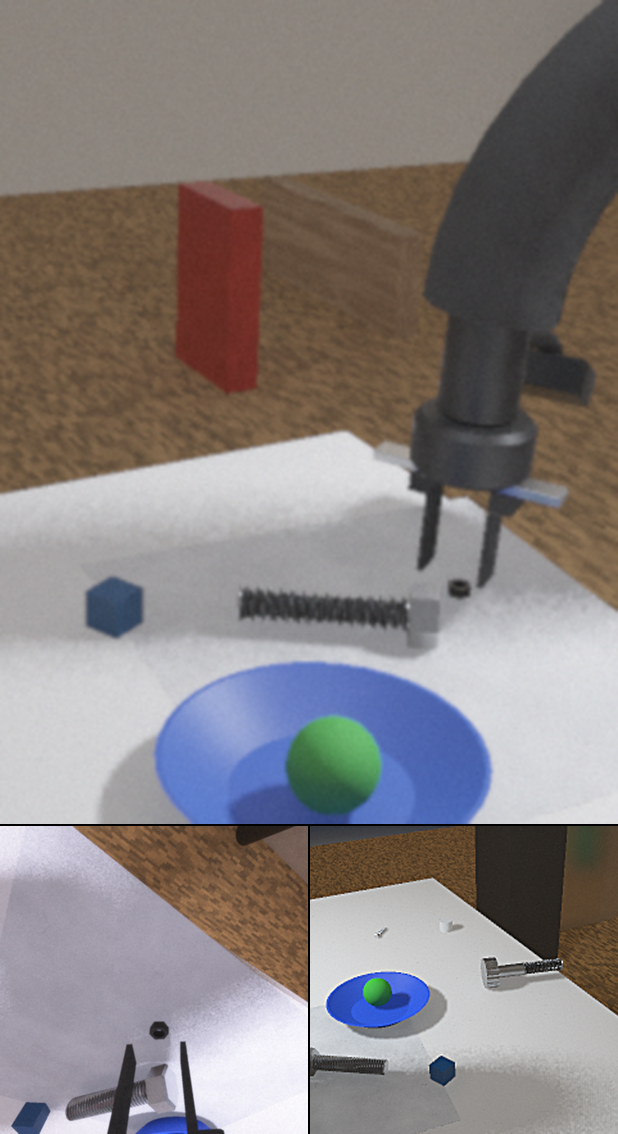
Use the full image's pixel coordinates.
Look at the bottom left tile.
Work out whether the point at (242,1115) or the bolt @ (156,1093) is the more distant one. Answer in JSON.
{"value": "point at (242,1115)"}
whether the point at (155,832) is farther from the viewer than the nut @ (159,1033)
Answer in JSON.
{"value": true}
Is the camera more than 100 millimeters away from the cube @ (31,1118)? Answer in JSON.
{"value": true}
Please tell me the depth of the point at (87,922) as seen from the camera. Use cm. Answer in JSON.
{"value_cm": 9.4}
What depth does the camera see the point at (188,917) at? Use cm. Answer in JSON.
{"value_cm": 87.8}
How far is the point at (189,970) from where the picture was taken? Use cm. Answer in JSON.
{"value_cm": 10.5}
